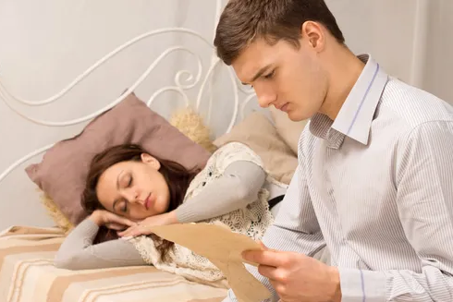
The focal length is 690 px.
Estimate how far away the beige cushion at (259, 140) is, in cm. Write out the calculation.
Endpoints: (216, 139), (290, 181)
Real size: about 28.1 cm
Size in pixels = sqrt((290 - 216)^2 + (181 - 139)^2) = 85 px
Depth = focal length * real size / size in pixels = 690 * 28.1 / 85 = 228.1 cm
